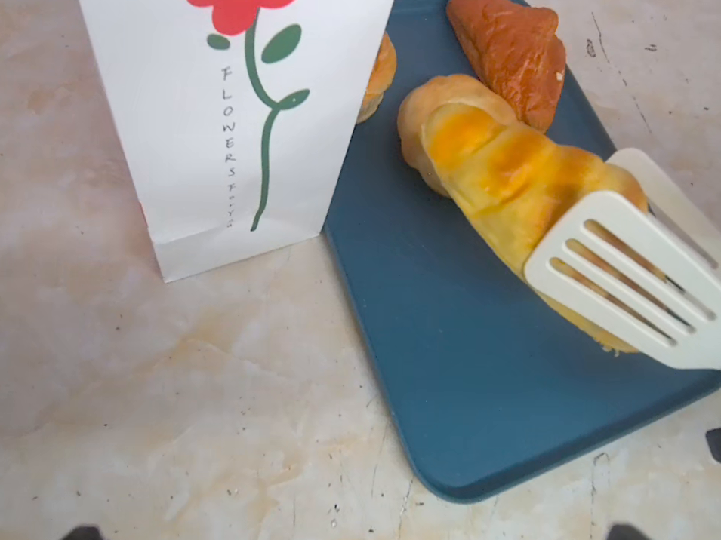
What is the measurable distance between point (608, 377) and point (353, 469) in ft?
0.638

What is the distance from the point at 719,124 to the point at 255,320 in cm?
48.7

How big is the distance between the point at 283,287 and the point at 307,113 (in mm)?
138

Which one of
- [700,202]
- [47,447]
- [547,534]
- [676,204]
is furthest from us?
[700,202]

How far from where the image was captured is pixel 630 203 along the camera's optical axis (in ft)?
0.660

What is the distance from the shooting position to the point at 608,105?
484 millimetres

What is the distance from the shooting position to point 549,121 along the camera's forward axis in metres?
0.425

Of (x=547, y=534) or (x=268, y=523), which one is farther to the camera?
(x=547, y=534)

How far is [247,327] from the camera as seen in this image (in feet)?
1.079

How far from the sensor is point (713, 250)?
24.2 cm

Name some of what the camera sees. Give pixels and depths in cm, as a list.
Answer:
- long ridged golden croissant (503,174): 22.8 cm
- dark blue rounded plastic tray (480,370): 34.8 cm

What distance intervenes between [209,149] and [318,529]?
205 mm

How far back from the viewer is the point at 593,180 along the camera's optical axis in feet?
0.723

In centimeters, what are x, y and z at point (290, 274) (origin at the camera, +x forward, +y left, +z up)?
(34.9, 4.8, -0.3)

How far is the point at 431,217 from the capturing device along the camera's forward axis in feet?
1.262

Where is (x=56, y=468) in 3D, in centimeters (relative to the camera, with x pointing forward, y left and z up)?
(27.6, 16.6, -10.1)

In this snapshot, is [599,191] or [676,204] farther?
[676,204]

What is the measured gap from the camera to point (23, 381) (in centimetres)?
28.9
